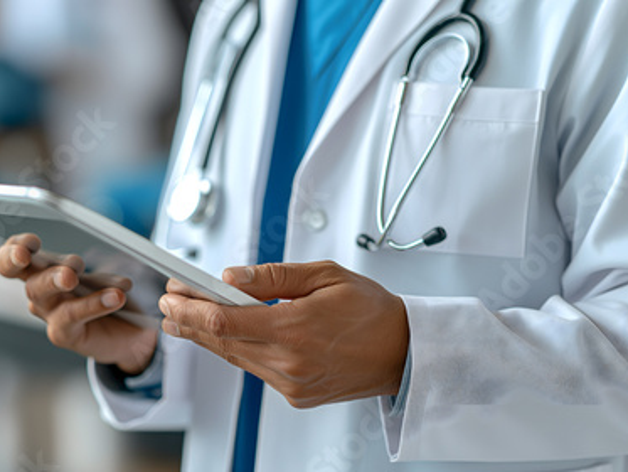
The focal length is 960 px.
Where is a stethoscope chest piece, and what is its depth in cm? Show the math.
Location: (192, 199)
Opposite edges: (172, 219), (209, 181)
Span in pixels = √((209 − 172)² + (219 − 181)²) = 53 px
Physical span ≈ 4.4 cm
Distance = focal length × physical span / span in pixels = 960 × 4.4 / 53 = 79.7 cm
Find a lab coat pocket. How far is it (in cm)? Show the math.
Location: (468, 167)
Opposite edges: (458, 252), (477, 86)
Span in pixels = √((477 − 458)² + (252 − 86)²) = 167 px
Physical span ≈ 11.6 cm
Distance = focal length × physical span / span in pixels = 960 × 11.6 / 167 = 66.7 cm
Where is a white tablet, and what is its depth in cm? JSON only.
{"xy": [64, 228], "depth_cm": 56.9}
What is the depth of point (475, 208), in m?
0.671
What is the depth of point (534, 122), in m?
0.658
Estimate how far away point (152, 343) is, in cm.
80.4
